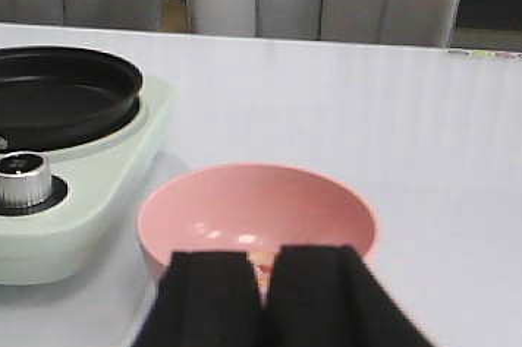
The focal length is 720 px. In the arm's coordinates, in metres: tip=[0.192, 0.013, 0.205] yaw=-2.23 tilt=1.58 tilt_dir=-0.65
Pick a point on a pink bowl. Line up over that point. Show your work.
Pink bowl: pixel (260, 208)
Going straight down, the gripper lands at: (265, 304)
Offset right in the picture ≈ 0.001 m
Offset up in the picture ≈ 0.294 m
Picture right, in the arm's axes = (cos(yaw), sin(yaw)) = (cos(-2.23), sin(-2.23)) = (-0.612, -0.790)
Picture up, in the arm's axes = (-sin(yaw), cos(yaw)) = (0.790, -0.612)
Move = offset right * picture right + offset up * picture up = 0.001 * (-0.612, -0.790) + 0.294 * (0.790, -0.612) = (0.232, -0.181) m
Goal = tip + move = (0.192, 0.013) + (0.232, -0.181) = (0.424, -0.168) m
Distance to move = sqrt(0.232^2 + (-0.181)^2) = 0.294 m
Lined up before moving (within 0.02 m)? 0.294 >= 0.02, so no
